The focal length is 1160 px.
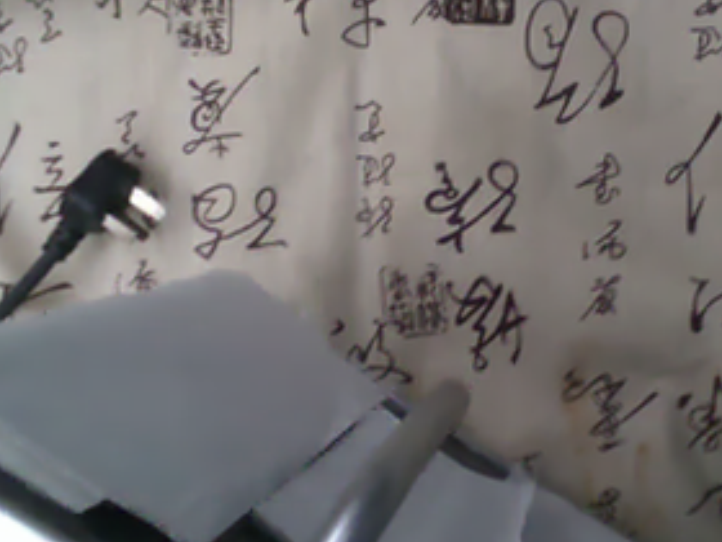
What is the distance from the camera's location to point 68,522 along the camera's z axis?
10.36 inches

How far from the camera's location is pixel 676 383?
472mm

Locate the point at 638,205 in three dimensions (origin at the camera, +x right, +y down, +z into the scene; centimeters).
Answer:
(11.5, -2.8, 47.7)

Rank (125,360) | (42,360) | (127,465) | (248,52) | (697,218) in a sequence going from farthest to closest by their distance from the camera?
(248,52) → (697,218) → (125,360) → (42,360) → (127,465)

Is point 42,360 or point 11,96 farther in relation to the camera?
point 11,96

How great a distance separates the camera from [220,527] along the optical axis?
0.28 metres

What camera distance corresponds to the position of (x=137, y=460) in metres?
0.29

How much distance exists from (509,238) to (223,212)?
0.13 meters

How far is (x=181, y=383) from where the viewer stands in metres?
0.34

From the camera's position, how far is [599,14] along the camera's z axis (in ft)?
1.56

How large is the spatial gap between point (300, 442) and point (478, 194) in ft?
0.59

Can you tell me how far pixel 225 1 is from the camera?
0.51m

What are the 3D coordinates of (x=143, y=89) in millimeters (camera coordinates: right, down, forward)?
(-94, -79, 522)

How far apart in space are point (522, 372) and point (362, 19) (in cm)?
16.4

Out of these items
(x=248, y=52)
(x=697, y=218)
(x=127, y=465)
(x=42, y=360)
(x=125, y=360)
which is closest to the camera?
(x=127, y=465)

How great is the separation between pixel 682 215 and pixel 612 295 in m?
0.04

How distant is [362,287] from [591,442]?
11.8cm

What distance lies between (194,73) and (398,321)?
0.14m

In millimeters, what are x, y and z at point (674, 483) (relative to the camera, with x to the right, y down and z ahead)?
(130, 89, 474)

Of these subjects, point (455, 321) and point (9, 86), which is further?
point (9, 86)

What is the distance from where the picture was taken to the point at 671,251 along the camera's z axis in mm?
474

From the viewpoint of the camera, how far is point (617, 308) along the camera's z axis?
477mm

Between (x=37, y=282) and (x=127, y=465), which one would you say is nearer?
(x=127, y=465)
